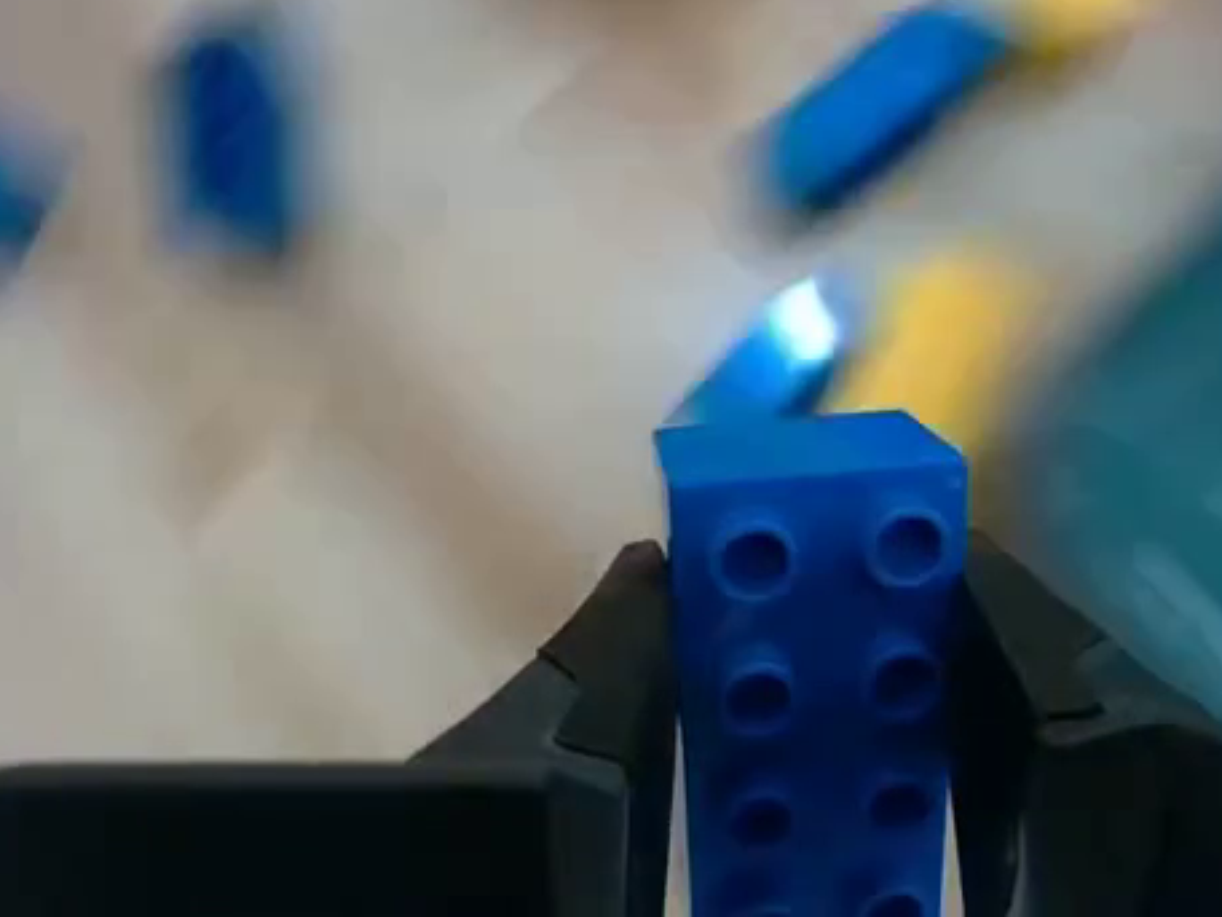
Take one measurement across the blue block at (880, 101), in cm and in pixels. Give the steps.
True size ≈ 6.9 cm
Edges: (770, 190), (985, 17)
Size in the image = √((985 - 770)² + (190 - 17)²) = 276 px
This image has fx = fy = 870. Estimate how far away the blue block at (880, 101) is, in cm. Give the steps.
Distance = focal length · true size / size in the image = 870 · 6.9 / 276 = 21.8 cm
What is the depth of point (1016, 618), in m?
0.08
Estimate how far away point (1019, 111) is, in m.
0.25
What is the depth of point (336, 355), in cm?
25.9
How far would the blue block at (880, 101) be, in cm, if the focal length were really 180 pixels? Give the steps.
Distance = focal length · true size / size in the image = 180 · 6.9 / 276 = 4.5 cm
